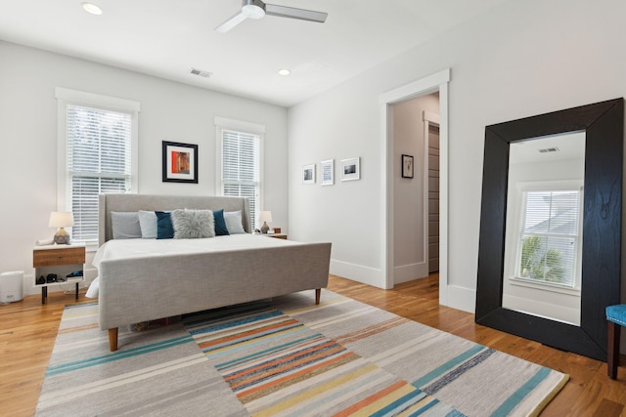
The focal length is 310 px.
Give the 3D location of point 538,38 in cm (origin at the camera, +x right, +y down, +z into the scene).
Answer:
(191, -144, 263)

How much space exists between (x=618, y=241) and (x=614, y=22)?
62.5 inches

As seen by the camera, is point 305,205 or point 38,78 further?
point 305,205

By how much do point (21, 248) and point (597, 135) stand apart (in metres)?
5.72

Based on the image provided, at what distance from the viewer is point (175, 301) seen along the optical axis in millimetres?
2455

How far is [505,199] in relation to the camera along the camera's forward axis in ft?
8.95

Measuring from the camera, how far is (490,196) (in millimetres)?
2832

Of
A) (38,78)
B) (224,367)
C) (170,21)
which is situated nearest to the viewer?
(224,367)

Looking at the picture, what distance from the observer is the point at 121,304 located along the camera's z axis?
222 cm

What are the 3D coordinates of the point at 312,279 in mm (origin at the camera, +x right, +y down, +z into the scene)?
(-5, 747, 3248)

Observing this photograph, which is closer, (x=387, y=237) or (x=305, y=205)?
(x=387, y=237)

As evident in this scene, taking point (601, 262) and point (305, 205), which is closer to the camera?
point (601, 262)

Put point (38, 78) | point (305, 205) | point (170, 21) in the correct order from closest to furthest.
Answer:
point (170, 21), point (38, 78), point (305, 205)

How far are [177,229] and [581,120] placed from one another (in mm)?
4138

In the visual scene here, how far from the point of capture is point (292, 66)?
13.6ft

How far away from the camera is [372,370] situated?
197cm

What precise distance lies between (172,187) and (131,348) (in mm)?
2836

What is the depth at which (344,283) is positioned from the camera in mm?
4305

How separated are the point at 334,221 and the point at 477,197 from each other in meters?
2.25

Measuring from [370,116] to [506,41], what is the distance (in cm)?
173

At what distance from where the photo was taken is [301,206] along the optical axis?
18.1ft

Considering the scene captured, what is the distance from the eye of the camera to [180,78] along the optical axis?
4535mm

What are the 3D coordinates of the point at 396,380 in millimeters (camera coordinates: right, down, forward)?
(501, 1031, 1858)
